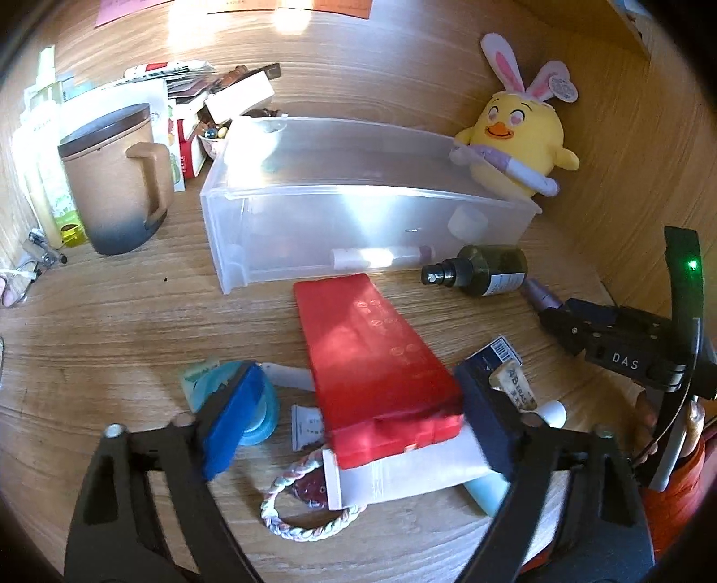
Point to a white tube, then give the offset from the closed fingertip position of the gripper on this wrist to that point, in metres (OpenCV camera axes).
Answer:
[403, 476], offset (0.020, 0.047, -0.031)

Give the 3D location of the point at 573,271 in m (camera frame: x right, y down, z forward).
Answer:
(0.286, -0.025, 0.284)

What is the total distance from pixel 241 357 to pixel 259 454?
57 millimetres

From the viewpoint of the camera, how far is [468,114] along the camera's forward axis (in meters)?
0.372

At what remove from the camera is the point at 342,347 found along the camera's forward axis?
0.125 m

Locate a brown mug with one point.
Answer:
(117, 180)

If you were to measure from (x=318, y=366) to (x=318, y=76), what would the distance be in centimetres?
36.3

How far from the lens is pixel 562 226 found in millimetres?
350

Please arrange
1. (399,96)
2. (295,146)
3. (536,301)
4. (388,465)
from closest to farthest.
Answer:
(388,465) < (536,301) < (295,146) < (399,96)

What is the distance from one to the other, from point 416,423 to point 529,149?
0.368 m

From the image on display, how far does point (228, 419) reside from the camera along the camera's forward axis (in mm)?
75

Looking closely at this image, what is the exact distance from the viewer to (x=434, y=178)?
0.326 meters

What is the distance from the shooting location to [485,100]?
1.161ft

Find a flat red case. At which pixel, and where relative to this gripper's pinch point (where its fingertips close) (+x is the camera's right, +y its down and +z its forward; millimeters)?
[372,359], offset (6, -5, -14)

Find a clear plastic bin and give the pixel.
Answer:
[291,224]

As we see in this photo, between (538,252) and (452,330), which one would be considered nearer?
(452,330)

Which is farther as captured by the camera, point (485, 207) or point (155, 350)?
point (485, 207)

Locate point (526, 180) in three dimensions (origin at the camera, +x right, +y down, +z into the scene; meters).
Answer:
(0.216, -0.141, 0.284)

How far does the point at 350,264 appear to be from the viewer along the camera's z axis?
0.643 ft

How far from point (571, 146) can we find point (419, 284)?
0.374 meters

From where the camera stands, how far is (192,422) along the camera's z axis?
0.215 ft

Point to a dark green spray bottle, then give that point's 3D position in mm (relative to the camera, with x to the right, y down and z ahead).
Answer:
(489, 269), at (96, -15, 186)

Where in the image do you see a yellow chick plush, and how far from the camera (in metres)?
[520, 139], 0.282 metres
